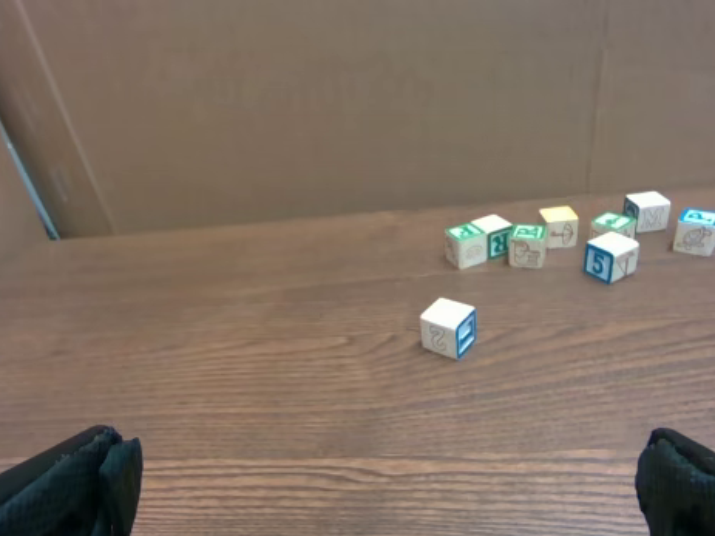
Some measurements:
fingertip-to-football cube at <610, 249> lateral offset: Right by 197 mm
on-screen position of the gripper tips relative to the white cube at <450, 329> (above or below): Below
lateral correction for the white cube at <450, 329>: Right by 56 mm
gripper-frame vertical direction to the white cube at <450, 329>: Down
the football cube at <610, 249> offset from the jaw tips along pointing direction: 310 mm
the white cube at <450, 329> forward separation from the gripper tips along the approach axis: 231 mm
